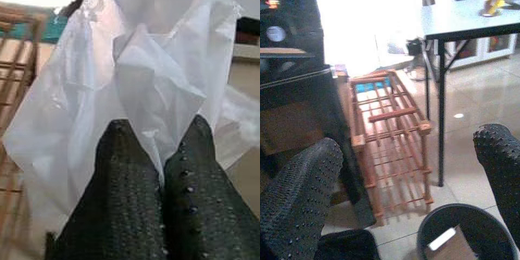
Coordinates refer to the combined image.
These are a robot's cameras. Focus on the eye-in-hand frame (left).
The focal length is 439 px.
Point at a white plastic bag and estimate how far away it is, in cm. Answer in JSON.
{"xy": [141, 67], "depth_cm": 8.7}
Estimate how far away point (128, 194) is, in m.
0.064
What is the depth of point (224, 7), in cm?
11.8
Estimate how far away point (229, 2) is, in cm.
12.1
